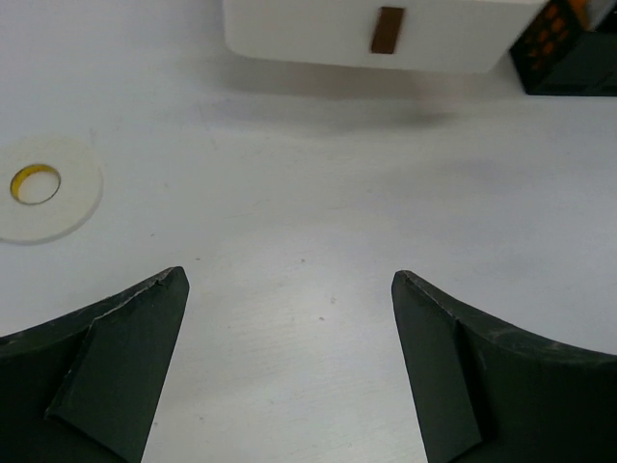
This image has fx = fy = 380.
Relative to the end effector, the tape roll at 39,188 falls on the left.
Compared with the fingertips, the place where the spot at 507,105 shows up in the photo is higher.
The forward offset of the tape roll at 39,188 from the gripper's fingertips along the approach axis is 17 centimeters.
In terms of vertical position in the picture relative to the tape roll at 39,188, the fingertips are further down.
